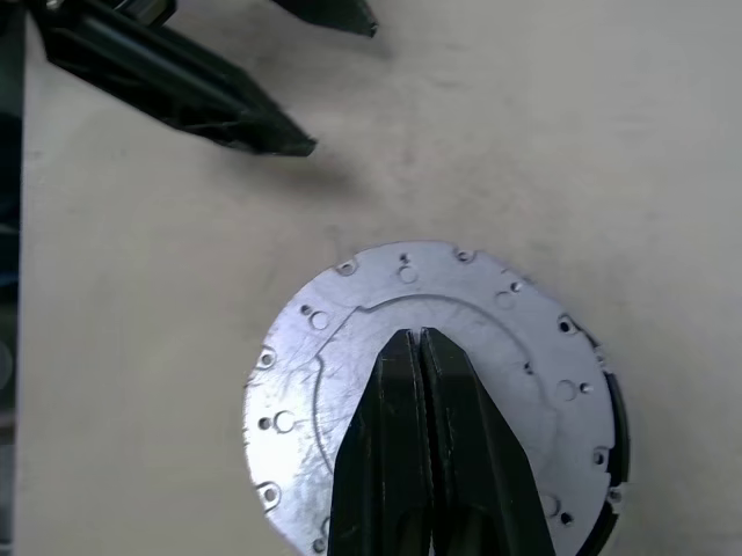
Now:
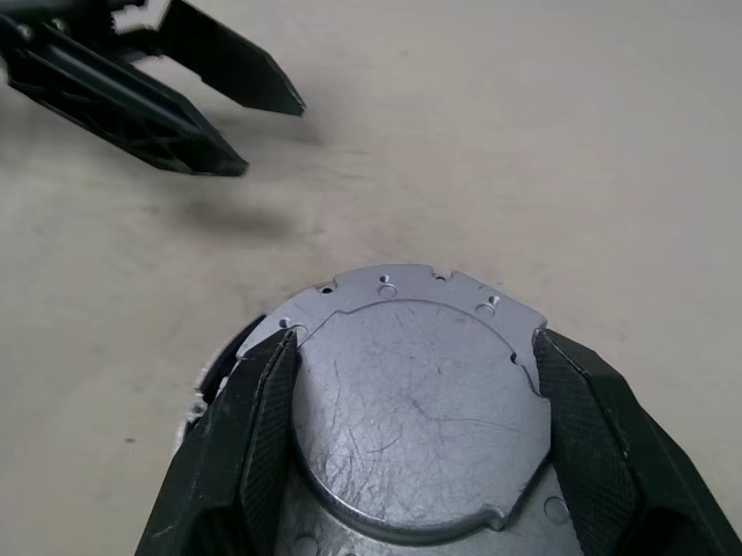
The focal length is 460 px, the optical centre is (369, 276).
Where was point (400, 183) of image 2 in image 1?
[485, 113]
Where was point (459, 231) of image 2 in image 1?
[545, 180]
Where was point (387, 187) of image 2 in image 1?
[470, 117]
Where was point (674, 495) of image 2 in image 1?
on the gripper
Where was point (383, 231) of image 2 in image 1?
[462, 177]
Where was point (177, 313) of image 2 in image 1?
[261, 270]
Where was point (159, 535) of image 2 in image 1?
on the gripper
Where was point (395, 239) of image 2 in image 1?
[475, 188]
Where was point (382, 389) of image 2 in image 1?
hidden
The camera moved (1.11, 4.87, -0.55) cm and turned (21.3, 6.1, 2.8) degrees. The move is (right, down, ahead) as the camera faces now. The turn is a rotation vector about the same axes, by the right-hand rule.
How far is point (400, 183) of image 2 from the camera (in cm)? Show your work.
Same point in image 1: (485, 113)
Lens distortion: small
With the camera's turn undone = (485, 113) rotated by (-21.3, -6.1, -2.8) degrees = (425, 288)
Disparity in y = 288 - 183 = 105 px
Pixels from centre = 288 - 276 = 12 px
Depth = (focal length * move down - pixels from centre * move ahead) / disparity = (460 * 4.87 - 12 * (-0.55)) / 105 = (2240.2 - (-6.6)) / 105 = 2246.8 / 105 = 21.4 cm
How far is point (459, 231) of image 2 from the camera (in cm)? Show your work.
Same point in image 1: (545, 180)
Lens distortion: small
With the camera's turn undone = (545, 180) rotated by (-21.3, -6.1, -2.8) degrees = (488, 346)
Disparity in y = 346 - 231 = 115 px
Pixels from centre = 346 - 276 = 70 px
Depth = (focal length * move down - pixels from centre * move ahead) / disparity = (460 * 4.87 - 70 * (-0.55)) / 115 = (2240.2 - (-38.5)) / 115 = 2278.7 / 115 = 19.8 cm
